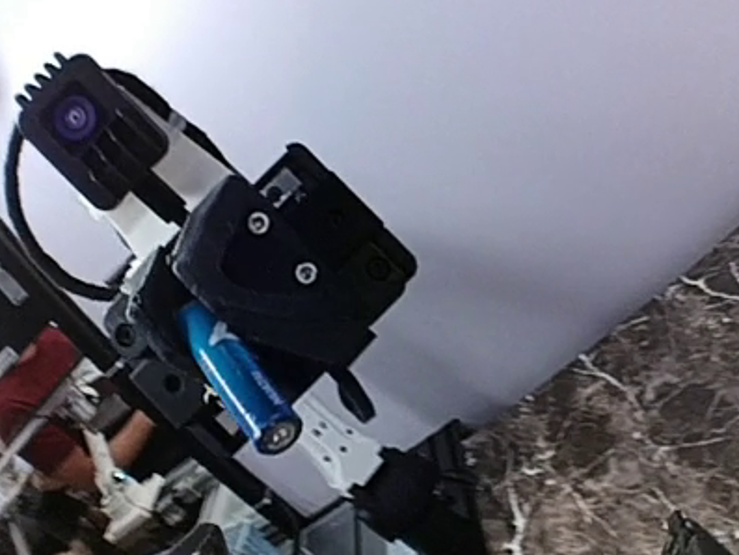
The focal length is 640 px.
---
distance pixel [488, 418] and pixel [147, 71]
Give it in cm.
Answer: They're about 62.0 cm apart.
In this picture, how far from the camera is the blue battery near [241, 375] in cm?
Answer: About 12.7 cm from the camera.
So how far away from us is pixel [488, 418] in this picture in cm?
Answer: Maybe 84.3 cm.
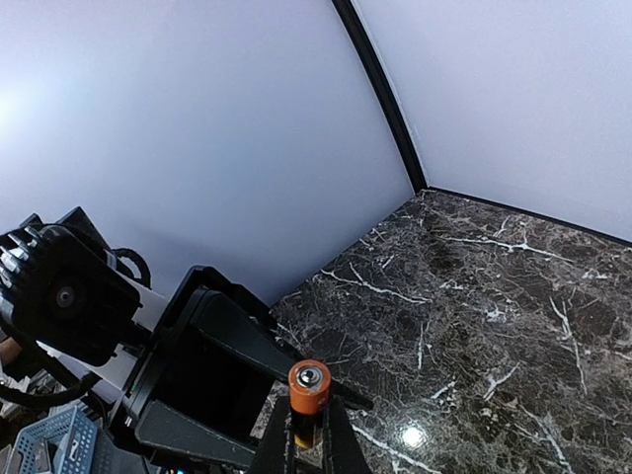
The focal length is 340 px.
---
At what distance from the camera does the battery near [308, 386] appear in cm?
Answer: It's about 7.8 cm away.
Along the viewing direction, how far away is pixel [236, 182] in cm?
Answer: Looks like 68.6 cm.
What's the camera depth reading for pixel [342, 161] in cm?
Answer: Maybe 78.8 cm.
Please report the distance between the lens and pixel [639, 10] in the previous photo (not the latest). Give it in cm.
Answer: It's 67.1 cm away.
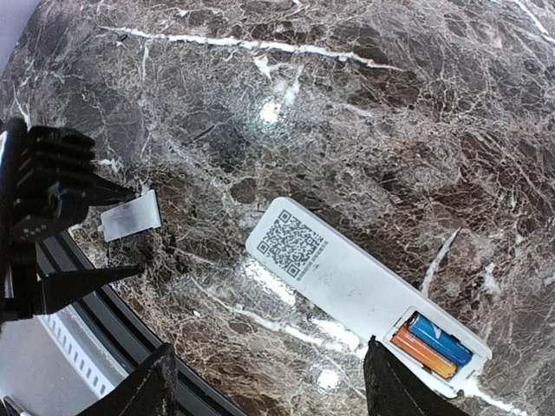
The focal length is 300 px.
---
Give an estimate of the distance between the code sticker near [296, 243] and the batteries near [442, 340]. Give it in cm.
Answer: Around 9.3 cm.
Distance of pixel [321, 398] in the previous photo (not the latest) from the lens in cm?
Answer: Looks like 8.0 cm.
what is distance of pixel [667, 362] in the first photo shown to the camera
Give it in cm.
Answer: Around 63.9 cm.
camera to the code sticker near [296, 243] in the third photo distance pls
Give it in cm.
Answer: Close to 14.6 cm.
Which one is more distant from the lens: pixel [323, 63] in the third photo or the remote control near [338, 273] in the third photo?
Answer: Pixel [323, 63] in the third photo, I'd say.
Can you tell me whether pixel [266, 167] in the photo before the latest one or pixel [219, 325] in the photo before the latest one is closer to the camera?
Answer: The closer one is pixel [219, 325] in the photo before the latest one.
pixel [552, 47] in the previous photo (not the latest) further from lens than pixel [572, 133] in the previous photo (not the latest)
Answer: No
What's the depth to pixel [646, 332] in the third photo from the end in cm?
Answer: Approximately 70.3 cm.
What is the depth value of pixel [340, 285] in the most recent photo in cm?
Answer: Close to 13.9 cm.
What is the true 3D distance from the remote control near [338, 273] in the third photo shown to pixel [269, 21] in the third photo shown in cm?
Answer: Best guess: 16.7 cm.
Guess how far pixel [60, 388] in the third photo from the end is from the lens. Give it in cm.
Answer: 97.8 cm or so.
